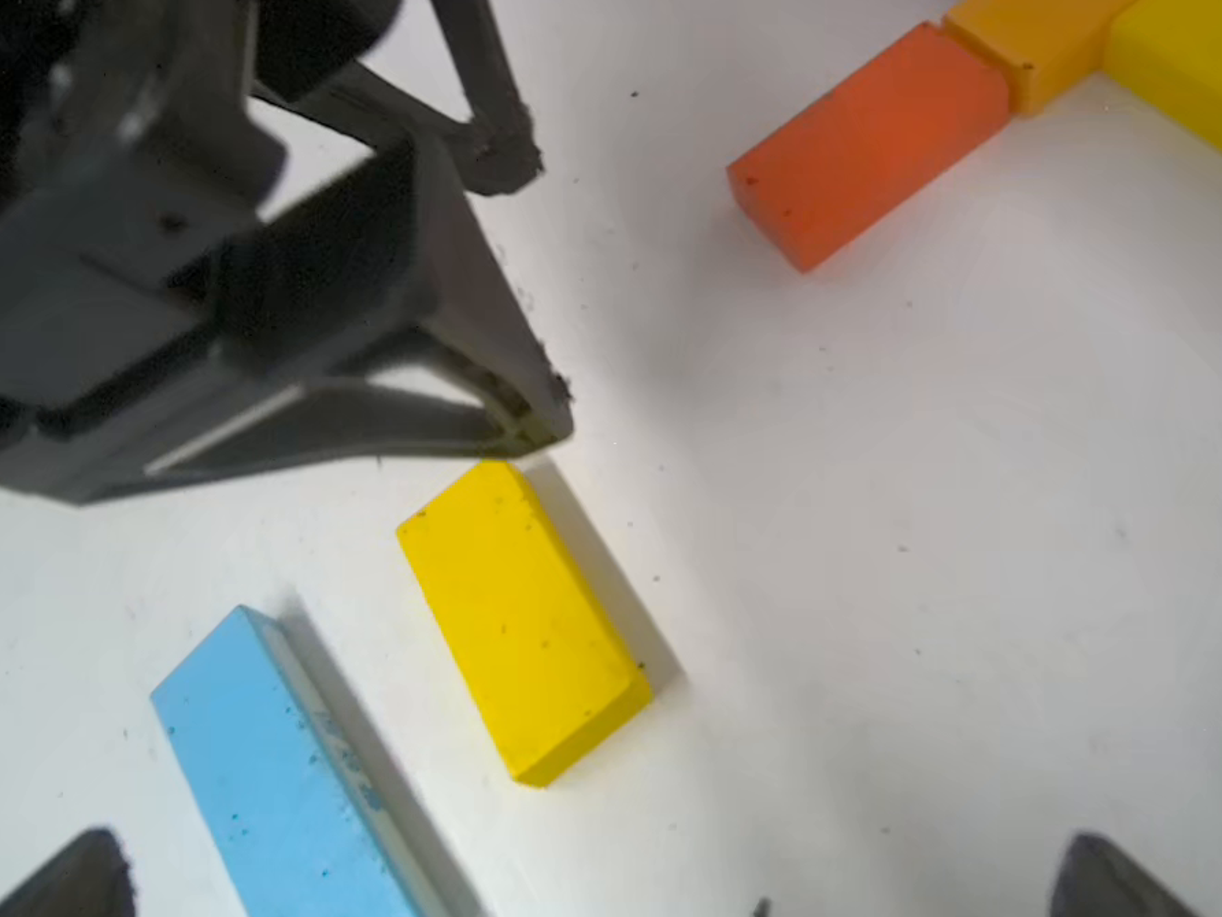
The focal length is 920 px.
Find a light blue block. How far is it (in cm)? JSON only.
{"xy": [303, 839], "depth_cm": 18.4}
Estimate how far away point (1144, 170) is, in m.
0.204
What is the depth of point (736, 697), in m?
0.182
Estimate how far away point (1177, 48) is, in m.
0.200
